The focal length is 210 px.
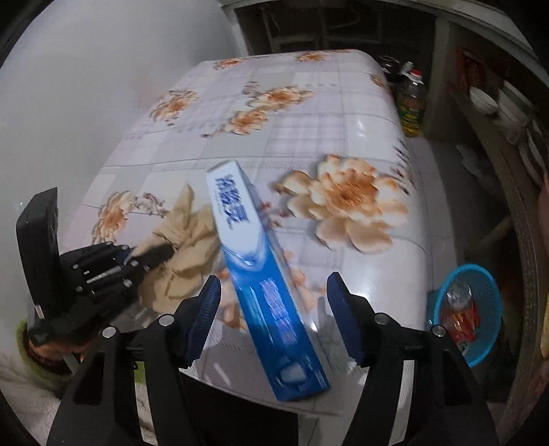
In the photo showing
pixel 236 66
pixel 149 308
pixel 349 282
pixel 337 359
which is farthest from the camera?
pixel 236 66

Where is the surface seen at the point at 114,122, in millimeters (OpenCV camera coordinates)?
(-404, -267, 378)

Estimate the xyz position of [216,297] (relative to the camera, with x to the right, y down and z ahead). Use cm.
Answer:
(-3.0, 3.9, 10.8)

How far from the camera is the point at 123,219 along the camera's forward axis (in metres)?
0.265

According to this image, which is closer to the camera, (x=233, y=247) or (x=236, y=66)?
(x=233, y=247)

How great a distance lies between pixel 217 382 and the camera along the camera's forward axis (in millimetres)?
143

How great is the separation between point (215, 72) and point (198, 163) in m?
0.432

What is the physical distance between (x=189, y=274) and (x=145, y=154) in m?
0.286

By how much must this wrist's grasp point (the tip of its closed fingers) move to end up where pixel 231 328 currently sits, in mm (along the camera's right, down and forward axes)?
(-36, 51, 37)

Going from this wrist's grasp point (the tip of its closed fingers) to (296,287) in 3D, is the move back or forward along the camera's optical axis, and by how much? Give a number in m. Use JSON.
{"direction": "forward", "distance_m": 0.042}

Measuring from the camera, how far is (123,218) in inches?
10.46

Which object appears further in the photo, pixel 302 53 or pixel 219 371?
pixel 302 53

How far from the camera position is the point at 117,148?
1.217 ft

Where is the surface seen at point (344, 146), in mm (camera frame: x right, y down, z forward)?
(89, -98, 235)

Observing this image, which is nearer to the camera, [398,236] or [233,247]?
[233,247]

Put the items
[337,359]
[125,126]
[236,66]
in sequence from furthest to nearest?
[236,66]
[125,126]
[337,359]

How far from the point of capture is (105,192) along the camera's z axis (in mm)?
307

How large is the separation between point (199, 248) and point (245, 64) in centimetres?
57.9

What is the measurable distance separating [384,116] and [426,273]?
23.4 cm

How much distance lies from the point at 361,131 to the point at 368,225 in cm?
14.3

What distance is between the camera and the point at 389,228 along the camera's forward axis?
17.5 cm

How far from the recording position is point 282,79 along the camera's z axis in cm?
37.1

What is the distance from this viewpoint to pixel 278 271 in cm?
13.4

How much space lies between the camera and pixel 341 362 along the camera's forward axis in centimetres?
13.2

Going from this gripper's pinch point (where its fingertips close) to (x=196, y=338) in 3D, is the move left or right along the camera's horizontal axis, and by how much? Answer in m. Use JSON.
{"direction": "left", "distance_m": 0.032}

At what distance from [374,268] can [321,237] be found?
0.183 ft

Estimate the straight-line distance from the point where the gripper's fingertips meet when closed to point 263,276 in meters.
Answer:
0.010
